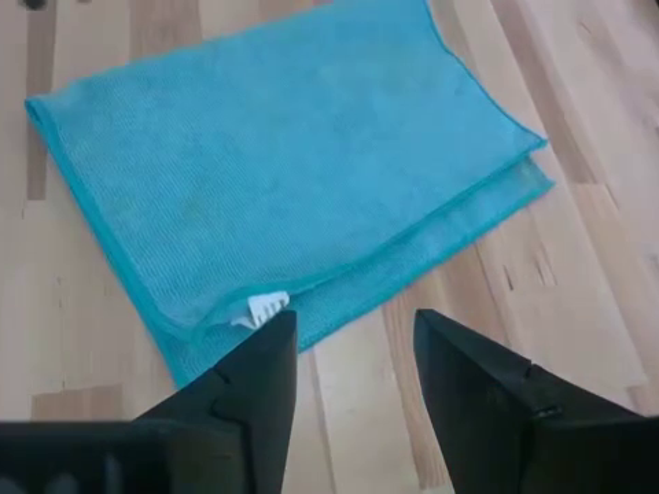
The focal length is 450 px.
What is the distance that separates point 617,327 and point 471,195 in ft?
0.427

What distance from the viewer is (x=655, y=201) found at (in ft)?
1.203

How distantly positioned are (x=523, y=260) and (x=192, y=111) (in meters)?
0.237

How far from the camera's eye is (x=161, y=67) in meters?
0.281

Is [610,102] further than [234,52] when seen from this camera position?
Yes

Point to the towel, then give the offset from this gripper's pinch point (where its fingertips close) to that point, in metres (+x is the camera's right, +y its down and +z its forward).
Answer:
[286, 165], offset (-0.033, -0.070, 0.169)

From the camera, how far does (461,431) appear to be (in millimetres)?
81

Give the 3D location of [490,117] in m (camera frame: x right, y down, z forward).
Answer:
(0.125, -0.101, 0.349)

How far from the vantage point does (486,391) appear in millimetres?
71

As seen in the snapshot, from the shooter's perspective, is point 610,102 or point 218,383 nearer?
point 218,383

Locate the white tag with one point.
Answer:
(264, 309)

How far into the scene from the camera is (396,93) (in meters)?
0.331

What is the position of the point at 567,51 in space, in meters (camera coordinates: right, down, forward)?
(0.219, -0.180, 0.416)

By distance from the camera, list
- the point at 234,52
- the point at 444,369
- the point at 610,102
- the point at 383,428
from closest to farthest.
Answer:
the point at 444,369, the point at 383,428, the point at 234,52, the point at 610,102

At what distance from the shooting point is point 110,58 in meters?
0.274

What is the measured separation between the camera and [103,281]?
0.723ft

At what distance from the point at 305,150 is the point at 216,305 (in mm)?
117

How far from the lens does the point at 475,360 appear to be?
77mm

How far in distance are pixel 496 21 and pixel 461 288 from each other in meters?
0.270
